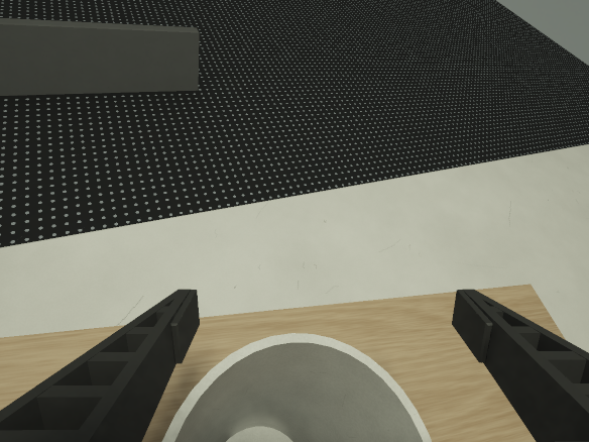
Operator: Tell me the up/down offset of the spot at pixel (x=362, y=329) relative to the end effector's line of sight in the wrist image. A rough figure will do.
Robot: 0.07 meters down
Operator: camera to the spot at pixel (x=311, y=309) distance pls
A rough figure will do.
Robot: 0.23 meters
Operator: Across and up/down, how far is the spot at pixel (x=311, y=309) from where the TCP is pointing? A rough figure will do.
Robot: 0.00 meters to the left, 0.06 meters down
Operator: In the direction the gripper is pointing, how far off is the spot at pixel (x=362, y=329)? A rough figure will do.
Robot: 0.09 meters
